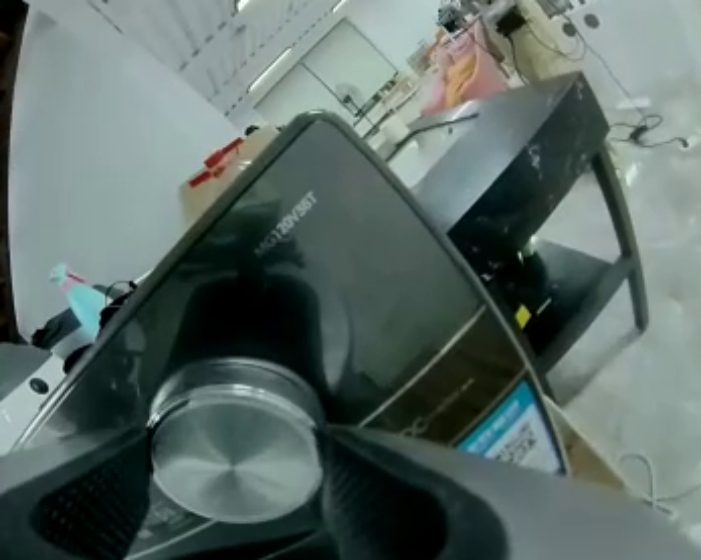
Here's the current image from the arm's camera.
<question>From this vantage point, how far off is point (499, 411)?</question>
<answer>13.7 centimetres</answer>
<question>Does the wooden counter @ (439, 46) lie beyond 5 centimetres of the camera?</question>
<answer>I don't see the wooden counter anywhere in the frame.</answer>
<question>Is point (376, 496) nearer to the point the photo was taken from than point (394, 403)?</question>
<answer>yes</answer>
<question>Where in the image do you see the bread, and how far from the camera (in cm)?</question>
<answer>This photo doesn't show any bread.</answer>
